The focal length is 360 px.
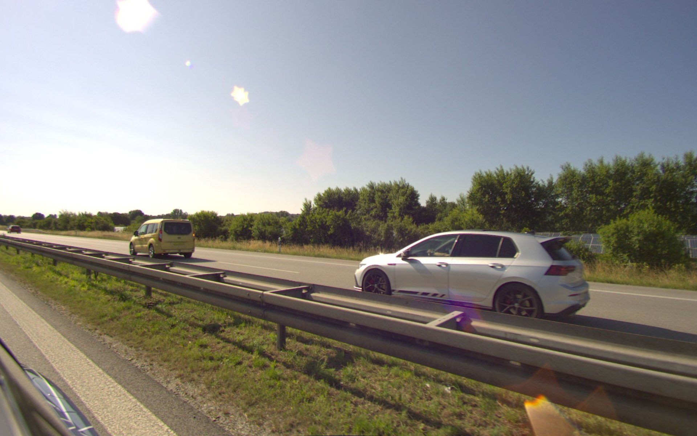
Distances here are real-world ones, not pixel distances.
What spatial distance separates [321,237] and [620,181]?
53.1 meters

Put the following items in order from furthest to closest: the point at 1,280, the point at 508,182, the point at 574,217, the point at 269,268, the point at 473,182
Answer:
the point at 473,182 > the point at 508,182 > the point at 574,217 > the point at 269,268 > the point at 1,280

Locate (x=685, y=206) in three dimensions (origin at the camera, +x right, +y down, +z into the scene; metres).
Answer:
(48.60, -1.42, 51.37)

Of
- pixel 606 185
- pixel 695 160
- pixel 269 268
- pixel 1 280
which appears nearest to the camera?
pixel 1 280

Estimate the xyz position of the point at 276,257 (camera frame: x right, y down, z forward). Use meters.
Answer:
(-3.80, 2.26, 20.76)

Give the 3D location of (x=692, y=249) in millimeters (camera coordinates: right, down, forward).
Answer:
(17281, 1589, 17917)

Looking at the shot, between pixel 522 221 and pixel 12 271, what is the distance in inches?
2978

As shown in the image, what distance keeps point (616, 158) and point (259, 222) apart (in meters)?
57.6

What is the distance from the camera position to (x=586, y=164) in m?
62.2

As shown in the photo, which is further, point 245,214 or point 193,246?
point 245,214

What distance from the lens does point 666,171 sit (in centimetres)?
5462

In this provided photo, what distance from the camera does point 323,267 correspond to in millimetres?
14633

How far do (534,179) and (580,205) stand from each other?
10309mm

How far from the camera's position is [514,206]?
72.9 meters

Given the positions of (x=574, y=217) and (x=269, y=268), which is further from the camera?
(x=574, y=217)

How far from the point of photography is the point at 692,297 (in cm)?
419

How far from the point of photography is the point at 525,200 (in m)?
69.2

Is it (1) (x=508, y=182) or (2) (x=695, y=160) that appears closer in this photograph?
(2) (x=695, y=160)

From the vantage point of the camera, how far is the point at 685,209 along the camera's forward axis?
5219cm

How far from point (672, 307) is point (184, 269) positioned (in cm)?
1290

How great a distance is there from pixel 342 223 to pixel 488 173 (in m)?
56.5

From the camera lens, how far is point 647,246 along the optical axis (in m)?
18.5

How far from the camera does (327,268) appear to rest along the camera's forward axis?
14259mm
